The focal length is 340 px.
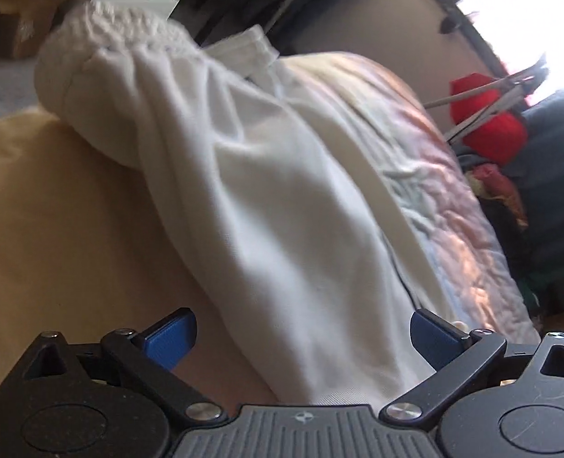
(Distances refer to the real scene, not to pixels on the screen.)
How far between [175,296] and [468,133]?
1496mm

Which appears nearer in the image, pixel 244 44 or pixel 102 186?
pixel 102 186

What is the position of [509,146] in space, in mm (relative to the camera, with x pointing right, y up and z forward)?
(1020, 378, 1259)

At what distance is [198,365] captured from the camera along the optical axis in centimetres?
18.9

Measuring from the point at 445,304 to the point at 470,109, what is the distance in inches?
46.46

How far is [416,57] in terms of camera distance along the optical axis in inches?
62.69

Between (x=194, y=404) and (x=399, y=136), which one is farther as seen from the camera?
(x=399, y=136)

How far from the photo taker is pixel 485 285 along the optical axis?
0.616 m

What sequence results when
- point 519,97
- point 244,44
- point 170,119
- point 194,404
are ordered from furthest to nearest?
point 519,97
point 244,44
point 170,119
point 194,404

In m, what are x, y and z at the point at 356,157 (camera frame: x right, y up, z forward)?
(0.086, 0.084, 0.383)

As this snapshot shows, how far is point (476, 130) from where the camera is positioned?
128.8 cm

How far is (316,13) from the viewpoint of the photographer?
5.551 ft

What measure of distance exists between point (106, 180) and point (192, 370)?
131 mm

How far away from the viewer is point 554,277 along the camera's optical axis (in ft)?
4.899

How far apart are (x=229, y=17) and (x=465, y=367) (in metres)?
2.136

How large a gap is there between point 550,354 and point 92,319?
0.204m

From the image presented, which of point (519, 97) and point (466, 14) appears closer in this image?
point (519, 97)

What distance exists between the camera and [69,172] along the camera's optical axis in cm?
18.5

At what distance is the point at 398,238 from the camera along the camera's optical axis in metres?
0.400

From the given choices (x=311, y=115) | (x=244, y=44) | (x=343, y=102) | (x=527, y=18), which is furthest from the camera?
(x=527, y=18)

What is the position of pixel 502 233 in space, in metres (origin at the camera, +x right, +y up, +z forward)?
(0.895, -0.017, 1.182)

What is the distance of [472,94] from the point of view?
3.842 ft

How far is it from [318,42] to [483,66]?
3.215ft
